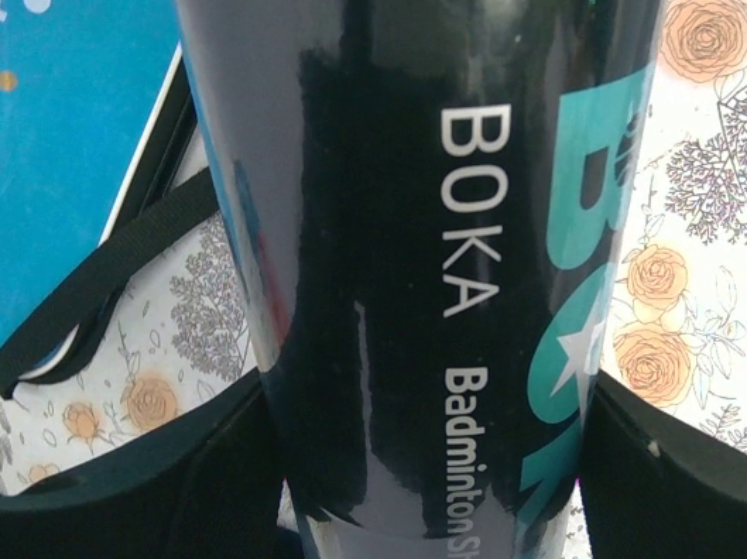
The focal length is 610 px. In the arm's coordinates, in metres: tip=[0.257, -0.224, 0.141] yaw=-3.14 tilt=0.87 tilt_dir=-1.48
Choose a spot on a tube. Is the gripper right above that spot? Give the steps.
Tube: at (421, 75)
Where the gripper would land: (434, 366)
Gap right in the picture: about 0.008 m (measured in the arm's xy plane; from this camera angle, the point appears left of the landing spot)
Gap up in the picture: about 0.041 m
Picture right, in the arm's axes = (cos(yaw), sin(yaw)) = (cos(-3.14), sin(-3.14)) = (-1.000, -0.002)
Picture up, in the arm's axes = (-sin(yaw), cos(yaw)) = (0.002, -1.000)
Move = gap right * picture right + gap up * picture up = 0.008 * (-1.000, -0.002) + 0.041 * (0.002, -1.000) = (-0.008, -0.041) m
Goal = tip + move = (0.257, -0.224) + (-0.008, -0.041) = (0.249, -0.265) m
Length of the move = sqrt((-0.008)^2 + (-0.041)^2) = 0.042 m
Lined up (within 0.02 m)? 0.042 >= 0.02, so no
